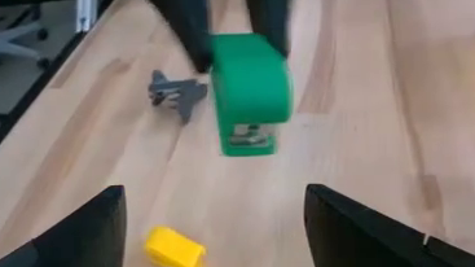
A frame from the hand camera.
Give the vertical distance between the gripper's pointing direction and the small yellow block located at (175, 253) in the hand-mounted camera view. The gripper's vertical error to the small yellow block located at (175, 253), expressed in its own frame, is 4 in down.
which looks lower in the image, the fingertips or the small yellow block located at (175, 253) In the image, the small yellow block located at (175, 253) appears lower than the fingertips.
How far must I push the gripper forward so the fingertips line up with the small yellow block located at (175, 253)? Along the tool axis, the small yellow block located at (175, 253) sits beyond the tool tip by 5 in.
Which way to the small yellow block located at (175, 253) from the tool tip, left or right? Relative to the end effector, the small yellow block located at (175, 253) falls on the left.
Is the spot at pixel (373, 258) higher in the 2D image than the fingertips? No.
